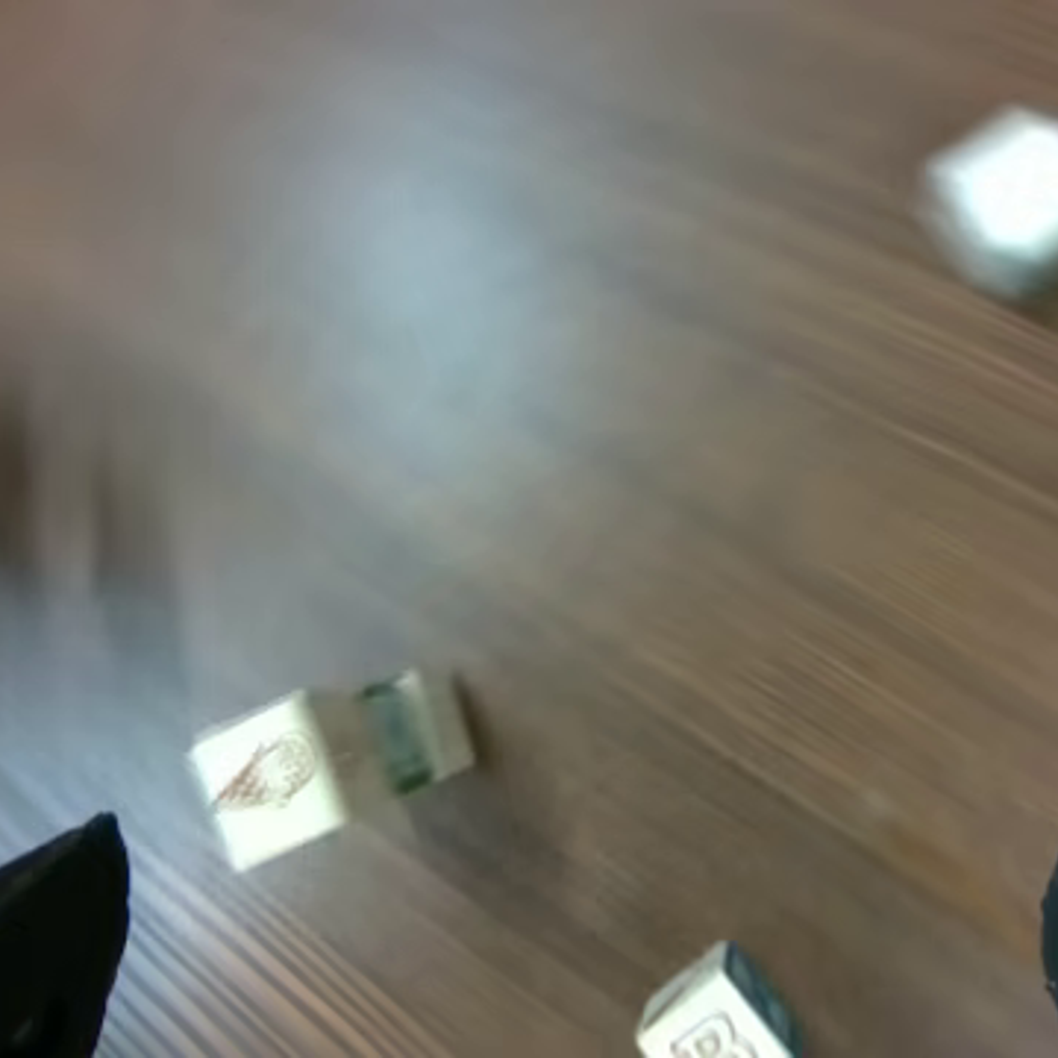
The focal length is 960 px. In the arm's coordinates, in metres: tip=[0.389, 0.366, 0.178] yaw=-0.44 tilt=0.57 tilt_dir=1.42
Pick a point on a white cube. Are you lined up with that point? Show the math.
White cube: at (1030, 204)
Spot straight below the gripper: (703, 722)
Gap right in the picture ≈ 0.086 m
Gap up in the picture ≈ 0.134 m
Picture right, in the arm's axes = (cos(yaw), sin(yaw)) = (cos(-0.44), sin(-0.44)) = (0.905, -0.426)
Picture up, in the arm's axes = (-sin(yaw), cos(yaw)) = (0.426, 0.905)
Move = gap right × picture right + gap up × picture up = 0.086 × (0.905, -0.426) + 0.134 × (0.426, 0.905) = (0.135, 0.085) m
New position = tip + move = (0.389, 0.366) + (0.135, 0.085) = (0.524, 0.451) m
Length of the move = √(0.135² + 0.085²) = 0.160 m
Lined up (within 0.02 m)? 0.160 ≥ 0.02, so no
